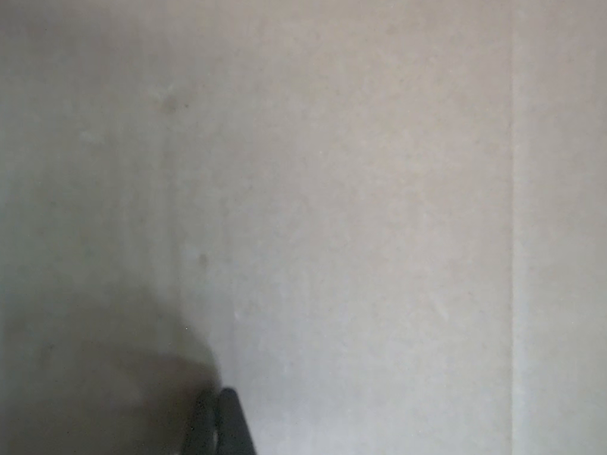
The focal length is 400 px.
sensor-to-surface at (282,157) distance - 10.3 centimeters.
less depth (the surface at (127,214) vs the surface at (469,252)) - The surface at (127,214).
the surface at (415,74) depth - 11.9 centimeters.
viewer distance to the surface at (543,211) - 15.0 centimeters.
